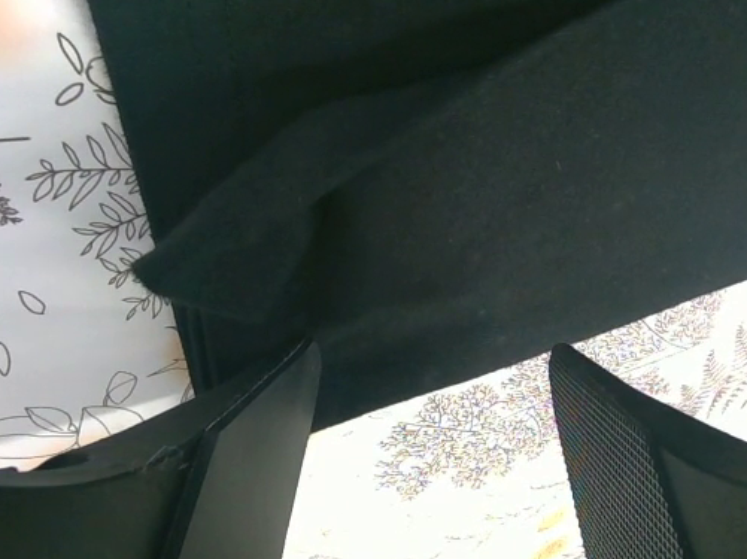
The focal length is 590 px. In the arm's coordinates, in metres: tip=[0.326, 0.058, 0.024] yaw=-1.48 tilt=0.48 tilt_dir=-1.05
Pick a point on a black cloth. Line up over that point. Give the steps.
Black cloth: at (710, 131)
Going straight down, the gripper lands at: (409, 325)
Error right in the picture: about 0.096 m
Error up in the picture: about 0.036 m
Picture right, in the arm's axes = (cos(yaw), sin(yaw)) = (cos(-1.48), sin(-1.48)) = (0.091, -0.996)
Picture up, in the arm's axes = (-sin(yaw), cos(yaw)) = (0.996, 0.091)
Move = error right * picture right + error up * picture up = 0.096 * (0.091, -0.996) + 0.036 * (0.996, 0.091) = (0.045, -0.092) m
Target = tip + move = (0.326, 0.058) + (0.045, -0.092) = (0.371, -0.034) m
Length of the move = sqrt(0.045^2 + (-0.092)^2) = 0.102 m
Lined up before moving (within 0.02 m)? 0.102 >= 0.02, so no
